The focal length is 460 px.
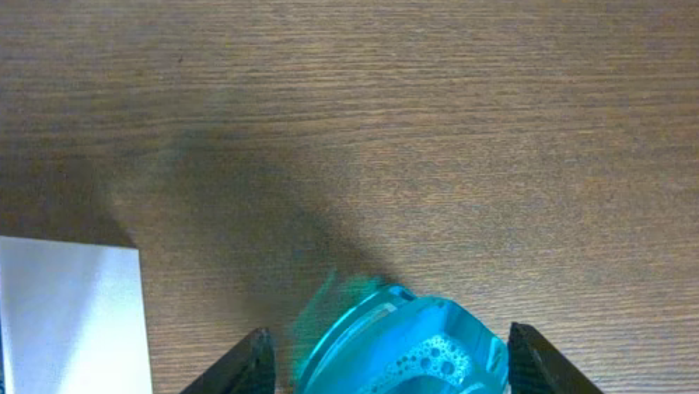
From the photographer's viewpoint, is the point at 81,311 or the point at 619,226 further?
the point at 619,226

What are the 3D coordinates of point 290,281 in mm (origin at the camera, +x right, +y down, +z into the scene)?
(-28, 41, 227)

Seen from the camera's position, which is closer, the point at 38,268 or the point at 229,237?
the point at 38,268

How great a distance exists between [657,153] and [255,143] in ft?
0.720

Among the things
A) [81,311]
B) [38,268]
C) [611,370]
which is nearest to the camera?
[38,268]

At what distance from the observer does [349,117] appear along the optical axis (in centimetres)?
24.0

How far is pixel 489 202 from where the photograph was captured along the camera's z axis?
235mm

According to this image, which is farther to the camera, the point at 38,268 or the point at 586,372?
the point at 586,372

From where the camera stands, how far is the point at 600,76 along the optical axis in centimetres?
24.6

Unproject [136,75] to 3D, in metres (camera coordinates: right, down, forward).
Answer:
(-0.110, -0.064, 0.241)

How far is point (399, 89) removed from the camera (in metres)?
0.243

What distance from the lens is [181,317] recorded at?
224 mm

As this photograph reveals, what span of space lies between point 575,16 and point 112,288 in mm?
275

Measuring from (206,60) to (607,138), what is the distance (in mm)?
221

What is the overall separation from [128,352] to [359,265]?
108mm

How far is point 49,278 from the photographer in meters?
0.154

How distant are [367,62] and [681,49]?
0.607ft

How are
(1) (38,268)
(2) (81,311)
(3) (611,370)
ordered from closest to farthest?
(1) (38,268) → (2) (81,311) → (3) (611,370)

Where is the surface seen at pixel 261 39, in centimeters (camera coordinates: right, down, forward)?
(-4.7, -8.5, 24.6)

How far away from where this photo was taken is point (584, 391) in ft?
0.212

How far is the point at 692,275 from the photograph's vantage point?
0.756 ft

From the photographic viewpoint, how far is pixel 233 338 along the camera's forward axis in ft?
0.731

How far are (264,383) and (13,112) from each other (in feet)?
0.740
